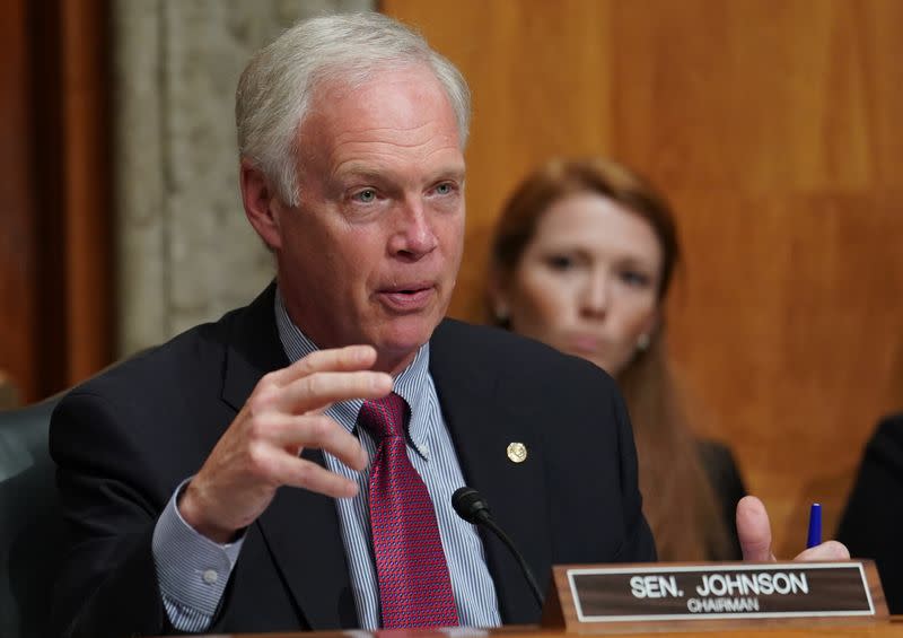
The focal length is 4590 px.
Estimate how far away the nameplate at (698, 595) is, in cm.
287.2
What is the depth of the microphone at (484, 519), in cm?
302.5
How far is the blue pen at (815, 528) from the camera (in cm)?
303.5
